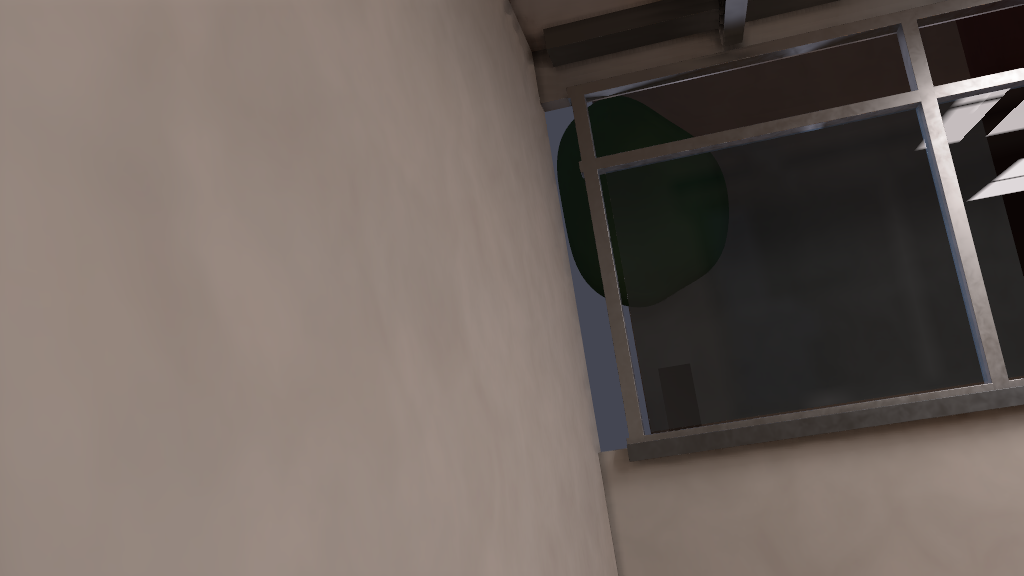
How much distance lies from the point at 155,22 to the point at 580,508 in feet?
8.678

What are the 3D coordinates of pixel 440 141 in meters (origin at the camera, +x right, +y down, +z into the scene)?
(-0.175, -0.359, 2.084)

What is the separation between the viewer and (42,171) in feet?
2.284

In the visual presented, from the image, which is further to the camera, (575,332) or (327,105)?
(575,332)

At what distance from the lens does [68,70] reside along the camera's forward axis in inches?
29.60

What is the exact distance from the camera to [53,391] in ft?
2.176

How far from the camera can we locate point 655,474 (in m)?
4.013

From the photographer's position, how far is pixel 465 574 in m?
1.632

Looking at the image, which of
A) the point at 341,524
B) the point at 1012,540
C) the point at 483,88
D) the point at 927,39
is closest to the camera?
the point at 341,524

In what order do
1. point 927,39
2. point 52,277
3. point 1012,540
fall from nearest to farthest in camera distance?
point 52,277 → point 1012,540 → point 927,39

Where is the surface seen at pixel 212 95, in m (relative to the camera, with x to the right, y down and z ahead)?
(-0.353, -0.227, 1.000)

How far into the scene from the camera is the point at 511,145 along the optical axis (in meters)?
3.191

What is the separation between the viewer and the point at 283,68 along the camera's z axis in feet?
4.003

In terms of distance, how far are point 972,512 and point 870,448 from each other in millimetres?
485

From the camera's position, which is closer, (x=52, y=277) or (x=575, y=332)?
(x=52, y=277)

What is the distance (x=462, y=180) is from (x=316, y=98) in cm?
93.8

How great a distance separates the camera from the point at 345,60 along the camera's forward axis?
1494 mm

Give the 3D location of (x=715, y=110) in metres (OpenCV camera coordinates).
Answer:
(1.782, -1.554, 7.440)

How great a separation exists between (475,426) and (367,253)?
2.074 feet

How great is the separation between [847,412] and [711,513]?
76.7 centimetres

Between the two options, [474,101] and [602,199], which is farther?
[602,199]

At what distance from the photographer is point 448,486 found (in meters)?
1.629

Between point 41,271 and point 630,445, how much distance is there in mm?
3494
